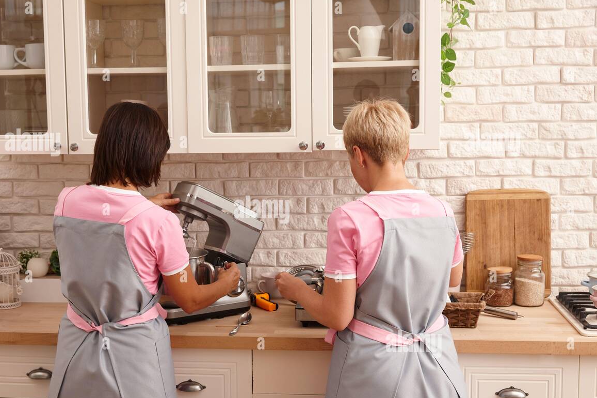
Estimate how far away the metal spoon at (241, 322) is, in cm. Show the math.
Edge pixels: (228, 334), (252, 314)
Physical size across the line of sight ≈ 10.5 cm
Size in pixels = √((252 - 228)² + (334 - 314)²) = 31 px
Focal length ≈ 620 px
Depth = focal length · physical size / size in pixels = 620 · 10.5 / 31 = 210.0 cm
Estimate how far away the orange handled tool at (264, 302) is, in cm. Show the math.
Edge pixels: (250, 295), (278, 307)
Physical size across the line of sight ≈ 11.7 cm
Size in pixels = √((278 - 250)² + (307 - 295)²) = 30 px
Depth = focal length · physical size / size in pixels = 620 · 11.7 / 30 = 241.8 cm
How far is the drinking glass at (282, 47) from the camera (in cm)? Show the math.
Edge pixels: (282, 33), (282, 64)
Physical size across the line of sight ≈ 10.6 cm
Size in pixels = 64 - 33 = 31 px
Depth = focal length · physical size / size in pixels = 620 · 10.6 / 31 = 212.0 cm
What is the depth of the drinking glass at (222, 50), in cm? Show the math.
Edge pixels: (220, 35), (220, 65)
Physical size across the line of sight ≈ 10.5 cm
Size in pixels = 65 - 35 = 30 px
Depth = focal length · physical size / size in pixels = 620 · 10.5 / 30 = 217.0 cm
